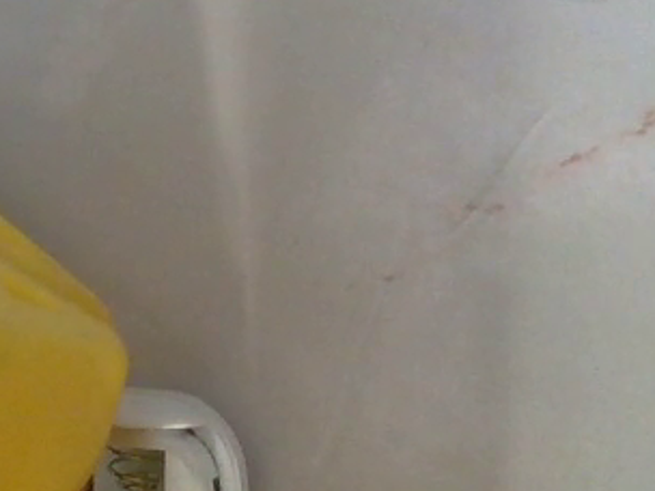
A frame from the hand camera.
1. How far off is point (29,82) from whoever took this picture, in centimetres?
~11 centimetres.
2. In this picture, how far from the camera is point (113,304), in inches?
~4 inches.
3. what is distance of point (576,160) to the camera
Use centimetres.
~9 centimetres.
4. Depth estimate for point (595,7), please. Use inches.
~4 inches.
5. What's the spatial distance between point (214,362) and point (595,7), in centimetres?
~5 centimetres.
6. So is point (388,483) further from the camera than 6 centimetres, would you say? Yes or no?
Yes.
